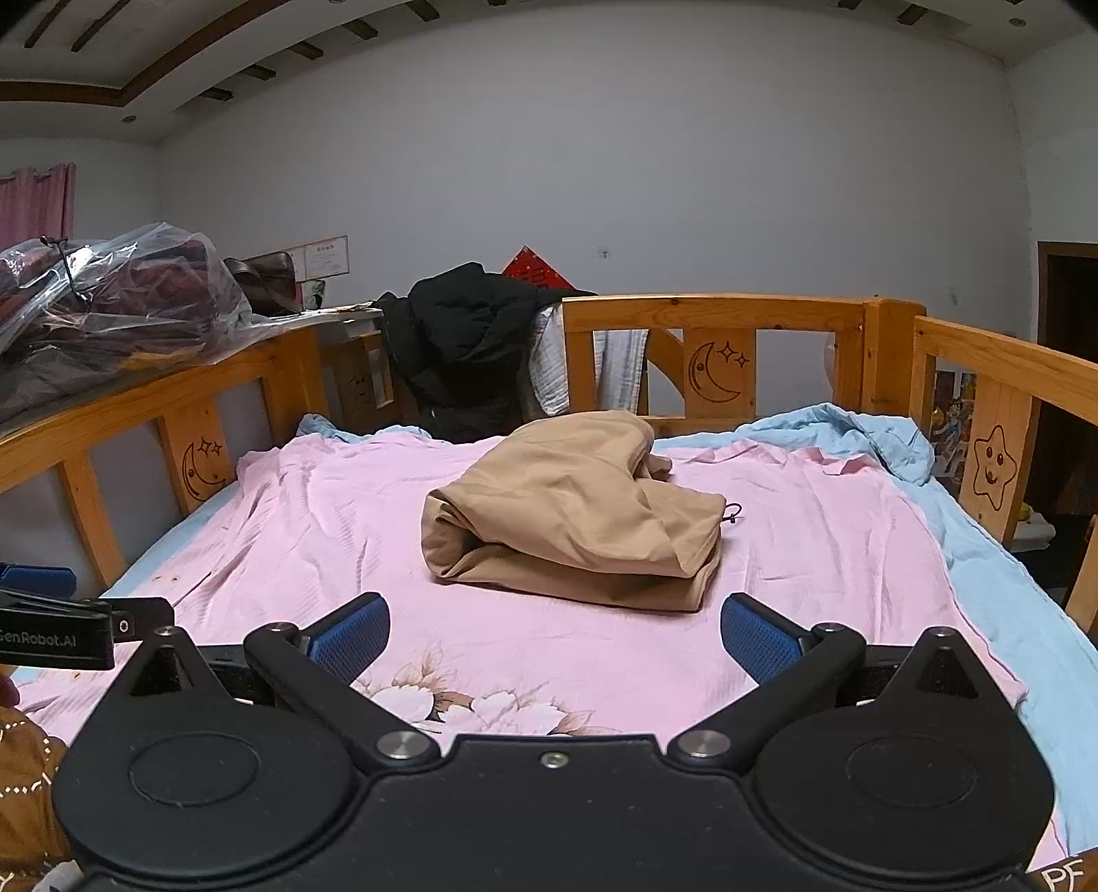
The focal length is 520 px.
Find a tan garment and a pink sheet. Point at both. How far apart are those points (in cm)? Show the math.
Tan garment: pixel (562, 512), depth ≈ 46.8 cm
Pink sheet: pixel (322, 525), depth ≈ 57.5 cm
Gap in the image plane ≈ 29.0 cm
Depth gap = 57.5 - 46.8 = 10.7 cm
Distance = √(gap in the image plane² + depth gap²) = √(29.0² + 10.7²) = 30.9 cm
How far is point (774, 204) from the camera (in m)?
1.94
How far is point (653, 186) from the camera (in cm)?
202.2
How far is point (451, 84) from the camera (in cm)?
196.8
